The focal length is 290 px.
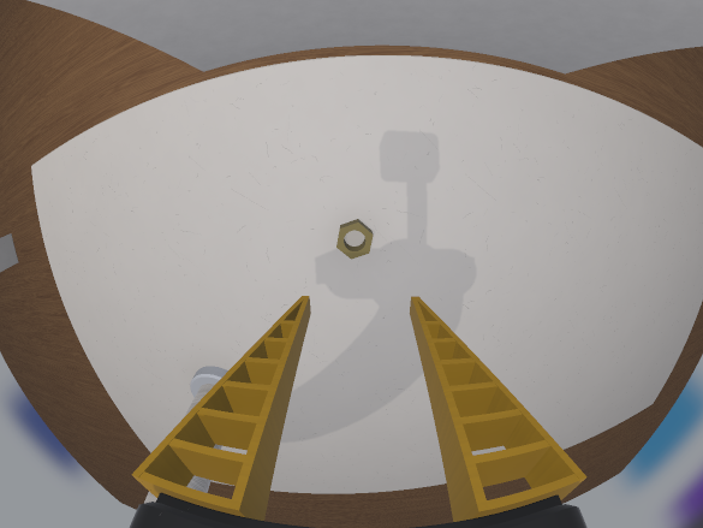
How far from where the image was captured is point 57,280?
0.304 meters

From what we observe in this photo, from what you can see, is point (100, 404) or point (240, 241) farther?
point (100, 404)

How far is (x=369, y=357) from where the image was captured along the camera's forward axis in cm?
33.9

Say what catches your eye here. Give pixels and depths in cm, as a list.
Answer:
- nut (355, 249): 28.0 cm

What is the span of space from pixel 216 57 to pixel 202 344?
926 mm

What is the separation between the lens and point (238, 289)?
0.306 meters

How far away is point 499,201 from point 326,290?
210 mm

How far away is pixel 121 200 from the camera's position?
266mm

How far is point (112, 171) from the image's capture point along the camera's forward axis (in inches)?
9.97

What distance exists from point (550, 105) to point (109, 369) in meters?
0.766

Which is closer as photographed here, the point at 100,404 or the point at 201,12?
the point at 201,12

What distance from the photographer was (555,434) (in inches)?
17.04

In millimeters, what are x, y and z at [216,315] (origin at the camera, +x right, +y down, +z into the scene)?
(-164, 62, 319)

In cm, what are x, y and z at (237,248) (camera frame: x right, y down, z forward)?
(-12.2, -1.7, 29.0)

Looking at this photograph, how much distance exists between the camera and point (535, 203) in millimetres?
272

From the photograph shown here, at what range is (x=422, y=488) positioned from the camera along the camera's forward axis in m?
1.733

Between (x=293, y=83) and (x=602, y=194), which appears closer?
(x=293, y=83)

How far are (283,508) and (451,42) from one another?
3.330 meters
